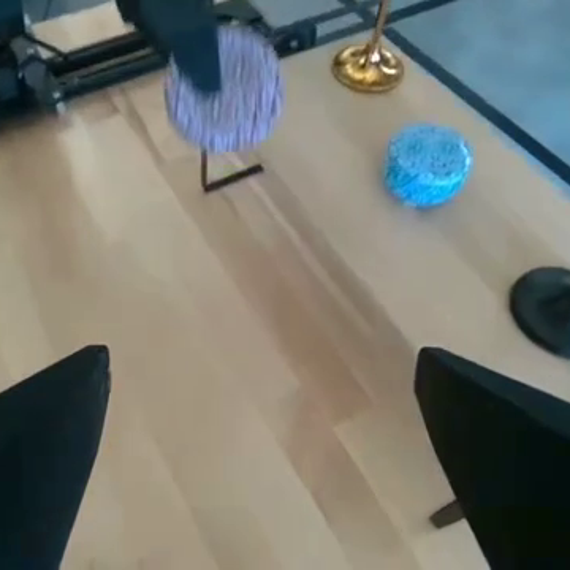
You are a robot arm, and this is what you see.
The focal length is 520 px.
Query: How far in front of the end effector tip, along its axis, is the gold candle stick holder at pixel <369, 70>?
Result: ~16.7 in
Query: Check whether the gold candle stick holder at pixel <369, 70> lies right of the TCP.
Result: Yes
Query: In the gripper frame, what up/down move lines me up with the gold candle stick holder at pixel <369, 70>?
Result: Up 2.8 in
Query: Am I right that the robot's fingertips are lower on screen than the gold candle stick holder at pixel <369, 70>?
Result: Yes
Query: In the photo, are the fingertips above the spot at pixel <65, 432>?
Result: Yes
